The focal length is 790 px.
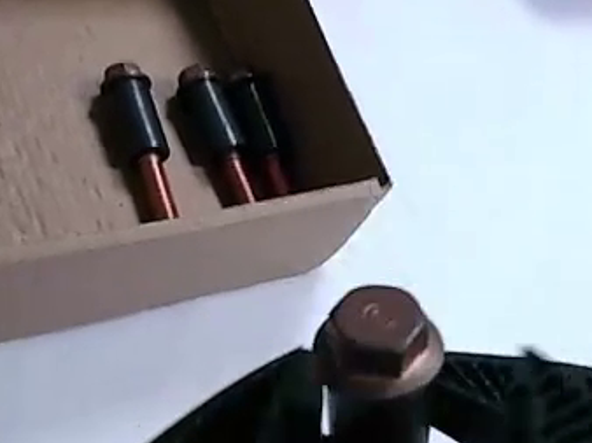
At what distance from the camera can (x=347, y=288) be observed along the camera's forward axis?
339 mm

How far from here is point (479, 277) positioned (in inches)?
14.36

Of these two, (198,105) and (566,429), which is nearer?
(566,429)

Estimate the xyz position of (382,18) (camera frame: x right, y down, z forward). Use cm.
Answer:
(4.9, -11.4, 44.6)

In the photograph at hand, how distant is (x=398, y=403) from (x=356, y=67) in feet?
1.040

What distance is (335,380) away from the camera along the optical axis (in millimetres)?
124

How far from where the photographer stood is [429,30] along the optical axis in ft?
1.491

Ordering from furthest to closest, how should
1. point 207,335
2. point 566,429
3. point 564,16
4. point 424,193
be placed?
point 564,16, point 424,193, point 207,335, point 566,429

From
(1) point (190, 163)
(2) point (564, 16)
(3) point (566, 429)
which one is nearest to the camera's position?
(3) point (566, 429)

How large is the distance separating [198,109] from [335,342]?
23.4 cm

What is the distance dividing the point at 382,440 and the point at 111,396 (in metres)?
0.179

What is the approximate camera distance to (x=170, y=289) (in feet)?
0.961

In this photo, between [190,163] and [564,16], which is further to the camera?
[564,16]

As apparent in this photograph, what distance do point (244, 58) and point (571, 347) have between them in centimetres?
20.5

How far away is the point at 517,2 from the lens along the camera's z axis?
0.499 meters

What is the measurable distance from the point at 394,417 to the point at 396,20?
0.360 meters

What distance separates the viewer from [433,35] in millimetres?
453

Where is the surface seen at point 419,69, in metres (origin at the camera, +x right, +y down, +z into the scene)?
(0.068, -0.083, 0.433)

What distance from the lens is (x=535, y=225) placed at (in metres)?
0.396

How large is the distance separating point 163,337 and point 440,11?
0.272 meters

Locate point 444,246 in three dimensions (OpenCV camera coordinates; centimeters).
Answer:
(7.0, 1.1, 36.9)

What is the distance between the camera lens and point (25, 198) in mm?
312
